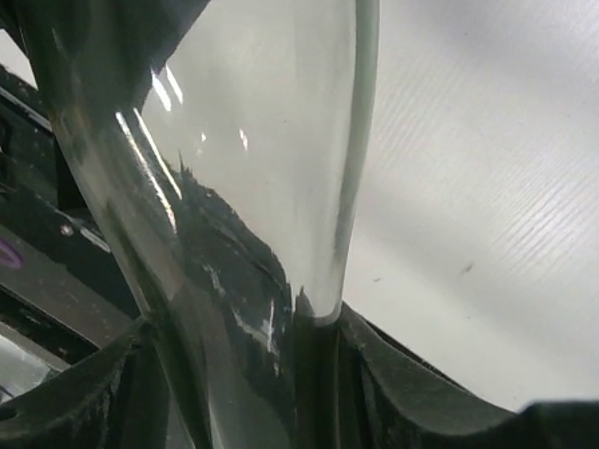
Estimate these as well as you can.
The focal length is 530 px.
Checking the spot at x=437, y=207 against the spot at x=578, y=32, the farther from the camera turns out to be the spot at x=437, y=207.
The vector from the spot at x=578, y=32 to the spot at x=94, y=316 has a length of 480 mm.
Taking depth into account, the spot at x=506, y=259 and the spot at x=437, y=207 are 59 mm apart.
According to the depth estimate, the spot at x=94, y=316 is 533 mm from the camera.
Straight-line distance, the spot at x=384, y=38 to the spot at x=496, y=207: 133 mm.
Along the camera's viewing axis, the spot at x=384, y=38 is 334 mm out.
